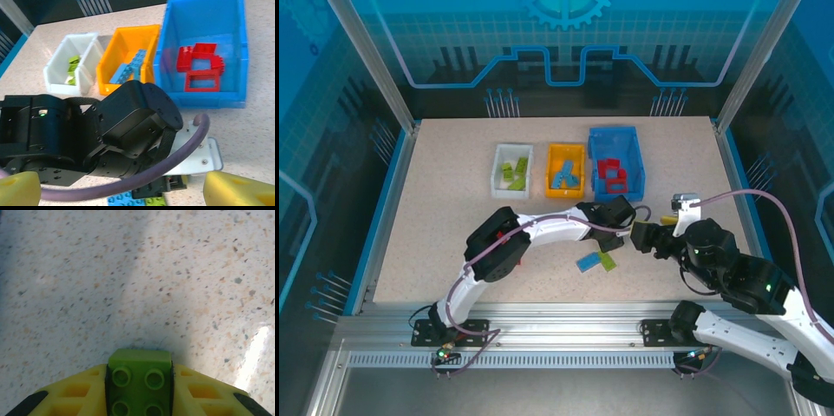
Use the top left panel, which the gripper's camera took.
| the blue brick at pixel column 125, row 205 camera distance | 35.8 centimeters |
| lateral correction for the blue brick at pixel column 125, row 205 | right by 1.1 centimeters |
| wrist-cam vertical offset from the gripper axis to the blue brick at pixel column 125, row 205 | down by 24.2 centimeters |
